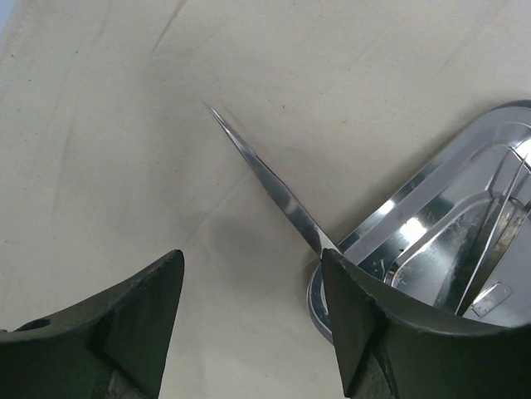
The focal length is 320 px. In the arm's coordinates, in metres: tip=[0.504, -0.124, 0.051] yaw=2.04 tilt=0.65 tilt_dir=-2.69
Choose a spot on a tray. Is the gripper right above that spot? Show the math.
Tray: pixel (421, 244)
Where the gripper would land: (254, 237)
Gap right in the image ≈ 0.092 m
Gap up in the image ≈ -0.005 m
Image right, in the arm's axes = (cos(yaw), sin(yaw)) = (cos(2.04), sin(2.04)) = (-0.452, 0.892)
Image up, in the arm's axes = (-sin(yaw), cos(yaw)) = (-0.892, -0.452)
Move = gap right × image right + gap up × image up = 0.092 × (-0.452, 0.892) + (-0.005) × (-0.892, -0.452) = (-0.037, 0.084) m
New position = tip + move = (0.504, -0.124) + (-0.037, 0.084) = (0.467, -0.040) m
Distance to move = √((-0.037)² + 0.084²) = 0.092 m
Lined up (within 0.02 m)? 0.092 ≥ 0.02, so no
